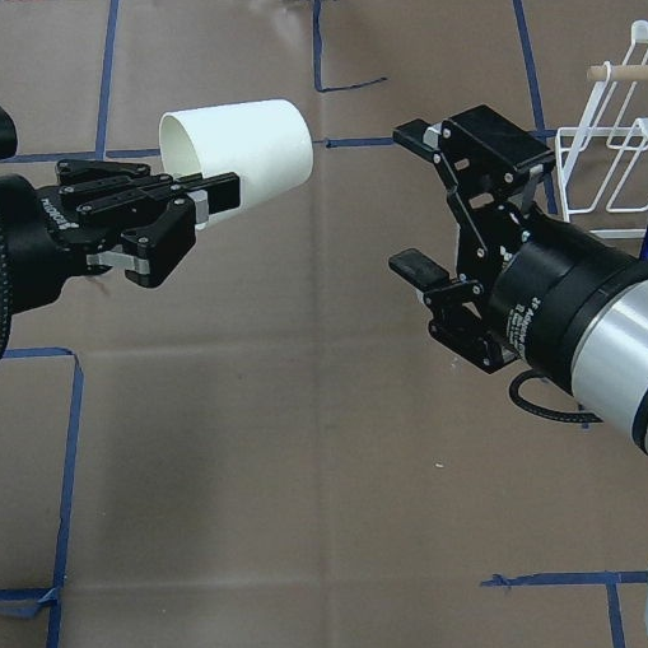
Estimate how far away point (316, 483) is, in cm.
82.5
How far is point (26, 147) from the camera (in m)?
1.001
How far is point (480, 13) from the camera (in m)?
1.045
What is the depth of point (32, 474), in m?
0.842
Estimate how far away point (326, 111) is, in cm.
100.0
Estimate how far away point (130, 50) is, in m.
1.049
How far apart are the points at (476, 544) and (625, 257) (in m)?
0.419
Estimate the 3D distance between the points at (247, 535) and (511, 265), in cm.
44.0
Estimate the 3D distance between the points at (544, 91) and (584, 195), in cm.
14.5
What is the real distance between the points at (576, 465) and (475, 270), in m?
0.383
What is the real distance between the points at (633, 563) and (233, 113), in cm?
51.5
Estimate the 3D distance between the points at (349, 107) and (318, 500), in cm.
45.2
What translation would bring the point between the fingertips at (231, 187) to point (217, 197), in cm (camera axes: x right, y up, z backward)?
-0.7, -1.0, 2.0
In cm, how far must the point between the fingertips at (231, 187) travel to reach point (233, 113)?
5.8
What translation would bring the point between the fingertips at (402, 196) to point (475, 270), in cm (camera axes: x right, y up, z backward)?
3.5, -5.1, 5.3
